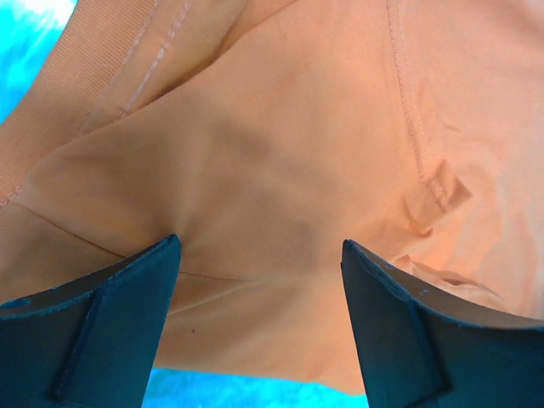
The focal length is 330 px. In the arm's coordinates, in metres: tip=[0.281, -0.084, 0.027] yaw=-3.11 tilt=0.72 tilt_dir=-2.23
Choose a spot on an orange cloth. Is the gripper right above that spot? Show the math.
Orange cloth: pixel (269, 132)
Going straight down, the gripper lands at: (244, 233)
Error right in the image: about 0.013 m
Error up in the image: about 0.048 m
Image right, in the arm's axes = (cos(yaw), sin(yaw)) = (cos(-3.11), sin(-3.11)) = (-1.000, -0.032)
Image up, in the arm's axes = (-sin(yaw), cos(yaw)) = (0.032, -1.000)
Move = error right * image right + error up * image up = 0.013 * (-1.000, -0.032) + 0.048 * (0.032, -1.000) = (-0.011, -0.048) m
Target = tip + move = (0.281, -0.084) + (-0.011, -0.048) = (0.270, -0.132) m
Distance to move = sqrt((-0.011)^2 + (-0.048)^2) = 0.049 m
Lined up (within 0.02 m)? 0.049 >= 0.02, so no
